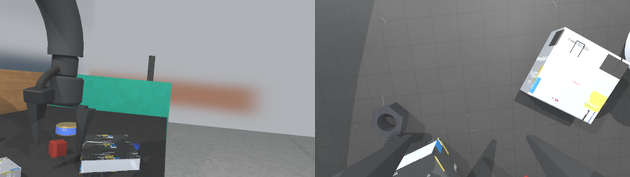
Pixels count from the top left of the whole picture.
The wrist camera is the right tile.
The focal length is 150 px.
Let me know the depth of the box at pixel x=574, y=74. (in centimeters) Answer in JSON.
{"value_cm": 14.5}
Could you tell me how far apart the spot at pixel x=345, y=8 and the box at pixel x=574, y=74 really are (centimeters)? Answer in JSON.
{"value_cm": 24.2}
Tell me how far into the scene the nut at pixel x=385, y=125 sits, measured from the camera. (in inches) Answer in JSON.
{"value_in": 6.6}
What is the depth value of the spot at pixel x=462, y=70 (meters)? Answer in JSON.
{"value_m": 0.167}
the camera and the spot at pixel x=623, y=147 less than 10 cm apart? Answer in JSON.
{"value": false}
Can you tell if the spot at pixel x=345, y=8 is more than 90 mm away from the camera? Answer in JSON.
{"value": true}
